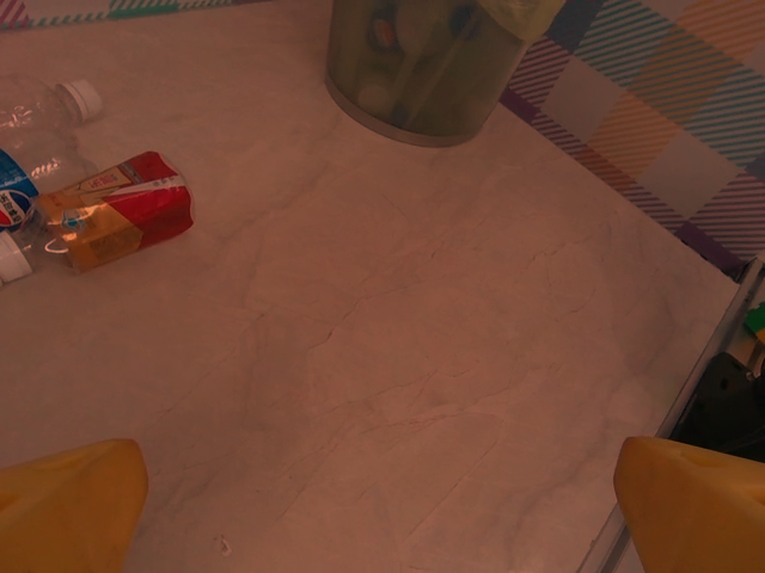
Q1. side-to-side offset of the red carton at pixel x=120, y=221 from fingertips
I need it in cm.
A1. Close to 17.7 cm to the left.

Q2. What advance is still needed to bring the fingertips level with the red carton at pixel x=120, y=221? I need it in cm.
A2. About 24.2 cm along the axis.

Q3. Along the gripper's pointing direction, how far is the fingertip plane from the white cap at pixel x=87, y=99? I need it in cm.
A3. Roughly 35.7 cm ahead of the tips.

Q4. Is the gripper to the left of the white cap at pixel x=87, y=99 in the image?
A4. Nope

